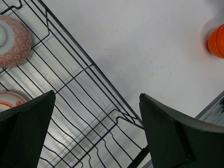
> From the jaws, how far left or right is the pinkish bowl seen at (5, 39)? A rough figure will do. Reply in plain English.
Probably 184 mm to the left.
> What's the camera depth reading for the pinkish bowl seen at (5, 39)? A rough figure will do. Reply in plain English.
Around 282 mm.
